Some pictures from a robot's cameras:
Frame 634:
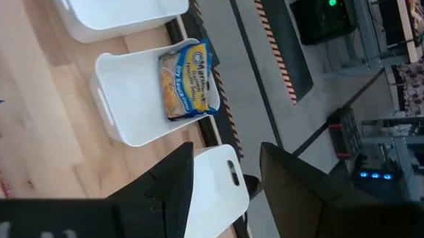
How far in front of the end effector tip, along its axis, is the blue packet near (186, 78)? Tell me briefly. About 30.8 cm, forward only.
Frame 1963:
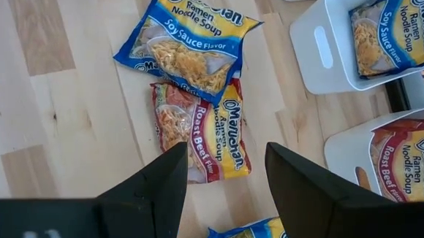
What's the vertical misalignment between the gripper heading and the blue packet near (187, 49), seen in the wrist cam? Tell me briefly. Looks like 2.9 cm up.
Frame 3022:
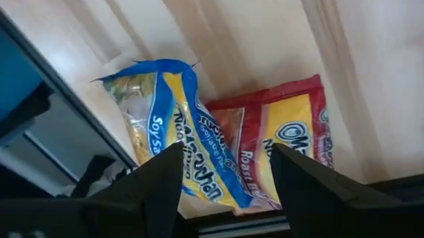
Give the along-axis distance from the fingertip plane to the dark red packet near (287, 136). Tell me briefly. Estimated 5.2 cm.
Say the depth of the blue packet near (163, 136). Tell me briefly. I'd estimate 17.8 cm.
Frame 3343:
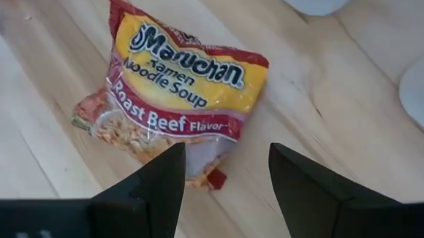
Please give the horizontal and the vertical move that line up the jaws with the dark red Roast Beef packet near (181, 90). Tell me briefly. The offset is 2.7 cm left and 1.5 cm up.
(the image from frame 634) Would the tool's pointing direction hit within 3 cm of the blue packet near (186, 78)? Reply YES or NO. NO
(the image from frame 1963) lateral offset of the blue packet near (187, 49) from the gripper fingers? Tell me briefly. Should be 3.1 cm left.
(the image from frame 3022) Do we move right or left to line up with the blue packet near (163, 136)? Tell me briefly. Going by the photo, left.
